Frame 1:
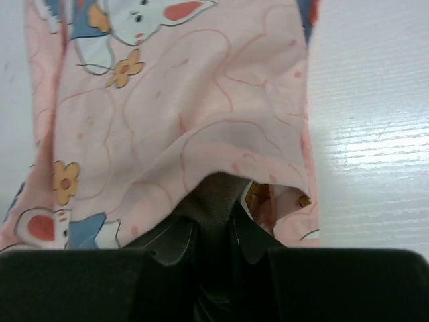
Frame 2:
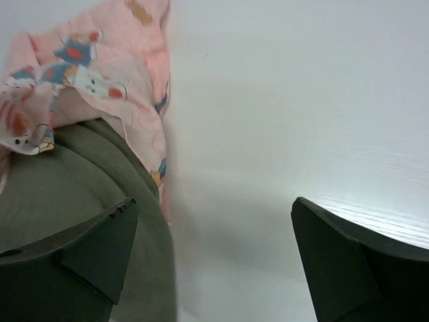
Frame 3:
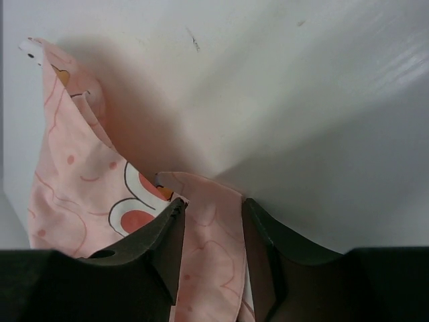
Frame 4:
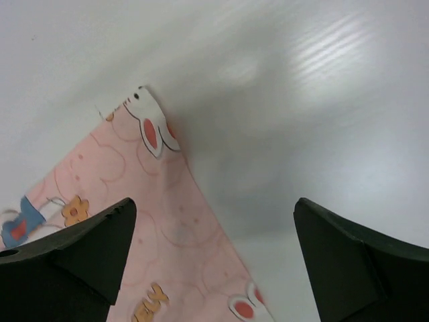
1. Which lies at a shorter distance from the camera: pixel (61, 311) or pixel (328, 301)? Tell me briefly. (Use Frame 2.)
Should be pixel (61, 311).
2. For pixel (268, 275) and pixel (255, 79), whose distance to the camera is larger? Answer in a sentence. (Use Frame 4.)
Pixel (268, 275) is further.
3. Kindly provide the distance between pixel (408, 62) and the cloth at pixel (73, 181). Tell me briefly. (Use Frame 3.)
Close to 15 centimeters.
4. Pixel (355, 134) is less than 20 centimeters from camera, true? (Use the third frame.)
yes
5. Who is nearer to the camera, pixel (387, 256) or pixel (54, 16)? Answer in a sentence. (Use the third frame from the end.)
Pixel (387, 256) is closest.
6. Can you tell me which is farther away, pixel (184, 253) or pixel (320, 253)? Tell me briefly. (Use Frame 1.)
Looks like pixel (184, 253).
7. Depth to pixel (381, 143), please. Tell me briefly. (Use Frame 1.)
Looks like 18 centimeters.
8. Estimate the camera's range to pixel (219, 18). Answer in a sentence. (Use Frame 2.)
The camera is 37 centimeters from pixel (219, 18).
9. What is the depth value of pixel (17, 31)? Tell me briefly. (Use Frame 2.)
About 47 centimeters from the camera.
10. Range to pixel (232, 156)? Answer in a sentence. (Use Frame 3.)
It's about 14 centimeters away.
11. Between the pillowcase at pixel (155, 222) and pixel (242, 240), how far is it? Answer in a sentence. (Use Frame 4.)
They're about 8 centimeters apart.
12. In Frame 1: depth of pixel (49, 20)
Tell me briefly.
26 centimeters, roughly.
